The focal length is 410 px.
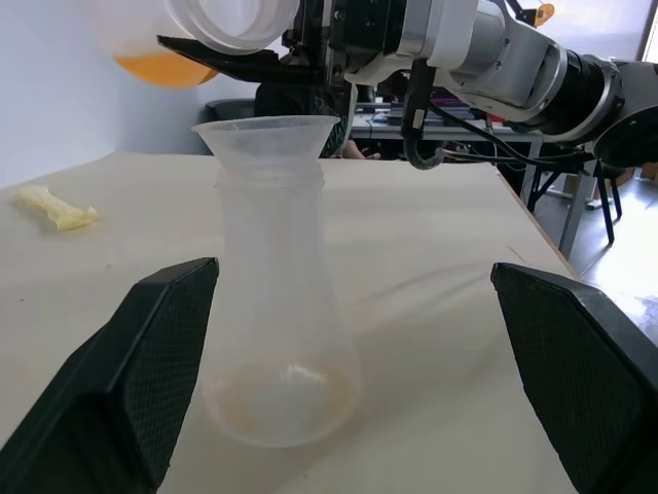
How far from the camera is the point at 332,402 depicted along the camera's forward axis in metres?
0.219

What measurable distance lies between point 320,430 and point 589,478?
0.505ft

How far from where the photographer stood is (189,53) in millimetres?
207

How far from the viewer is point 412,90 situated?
208mm

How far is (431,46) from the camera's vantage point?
19.7 cm

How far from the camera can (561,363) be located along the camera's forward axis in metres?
0.072

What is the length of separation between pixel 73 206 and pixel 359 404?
1.652ft

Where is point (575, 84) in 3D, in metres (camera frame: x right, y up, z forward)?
(0.165, 0.110, 0.267)

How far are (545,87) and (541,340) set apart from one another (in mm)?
237

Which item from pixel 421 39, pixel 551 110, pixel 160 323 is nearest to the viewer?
pixel 160 323

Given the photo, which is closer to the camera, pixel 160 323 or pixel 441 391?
pixel 160 323

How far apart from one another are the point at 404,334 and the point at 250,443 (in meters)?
0.126

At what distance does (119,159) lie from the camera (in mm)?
816

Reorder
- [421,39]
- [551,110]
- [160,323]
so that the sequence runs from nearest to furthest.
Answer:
[160,323]
[421,39]
[551,110]

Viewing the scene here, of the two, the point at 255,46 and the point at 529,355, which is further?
the point at 255,46

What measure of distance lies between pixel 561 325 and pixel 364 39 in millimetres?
164

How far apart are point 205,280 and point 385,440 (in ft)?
0.482

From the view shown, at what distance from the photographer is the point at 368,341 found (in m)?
0.270

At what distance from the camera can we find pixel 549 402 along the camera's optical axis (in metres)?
0.076

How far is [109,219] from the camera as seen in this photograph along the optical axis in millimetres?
494

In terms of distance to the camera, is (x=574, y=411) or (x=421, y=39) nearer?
(x=574, y=411)

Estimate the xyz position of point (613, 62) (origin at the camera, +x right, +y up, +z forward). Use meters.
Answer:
(0.202, 0.132, 0.283)

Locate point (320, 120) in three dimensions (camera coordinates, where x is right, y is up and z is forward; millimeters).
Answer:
(-3, 51, 162)
